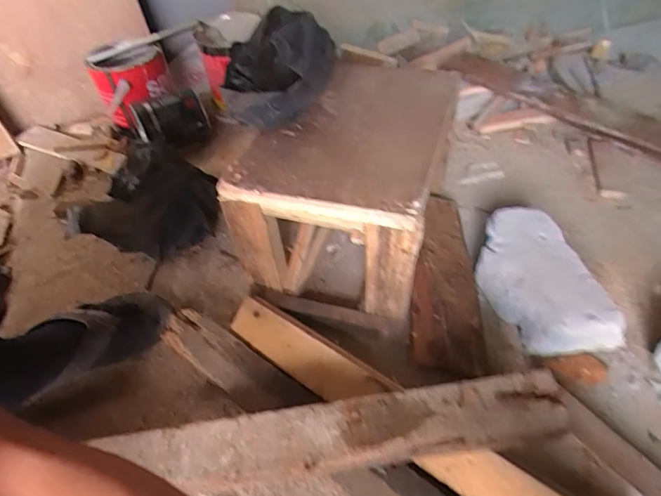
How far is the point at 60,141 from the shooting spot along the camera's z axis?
969 mm

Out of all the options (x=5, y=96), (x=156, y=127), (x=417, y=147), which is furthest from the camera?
(x=5, y=96)

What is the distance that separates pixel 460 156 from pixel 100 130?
0.780 meters

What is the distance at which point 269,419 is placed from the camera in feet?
1.453

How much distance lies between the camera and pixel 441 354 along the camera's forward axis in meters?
0.530

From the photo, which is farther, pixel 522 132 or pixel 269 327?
pixel 522 132

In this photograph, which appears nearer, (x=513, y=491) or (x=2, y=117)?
(x=513, y=491)

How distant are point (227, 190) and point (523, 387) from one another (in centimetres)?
36.7

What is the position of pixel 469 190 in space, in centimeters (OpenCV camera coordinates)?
(24.9, -10.4, 78.0)

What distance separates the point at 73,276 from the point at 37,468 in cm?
55.2

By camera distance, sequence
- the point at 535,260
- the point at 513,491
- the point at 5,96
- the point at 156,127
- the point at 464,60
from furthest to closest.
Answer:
the point at 464,60
the point at 5,96
the point at 156,127
the point at 535,260
the point at 513,491

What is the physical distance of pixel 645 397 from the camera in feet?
1.692

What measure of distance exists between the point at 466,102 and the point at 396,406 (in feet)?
2.624

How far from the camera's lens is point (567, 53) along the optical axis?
1103 mm

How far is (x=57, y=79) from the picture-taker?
3.113ft

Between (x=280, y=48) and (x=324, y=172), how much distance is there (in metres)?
0.178

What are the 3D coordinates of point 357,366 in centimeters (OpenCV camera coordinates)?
(3.0, 13.5, 49.6)

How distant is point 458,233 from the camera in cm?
67.4

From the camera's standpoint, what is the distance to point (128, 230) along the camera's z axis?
0.604 m

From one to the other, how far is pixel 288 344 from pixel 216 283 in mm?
190

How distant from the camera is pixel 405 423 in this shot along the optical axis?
418 mm

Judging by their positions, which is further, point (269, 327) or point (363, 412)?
point (269, 327)

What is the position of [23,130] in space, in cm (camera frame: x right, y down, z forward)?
(-68.2, -26.1, 96.8)
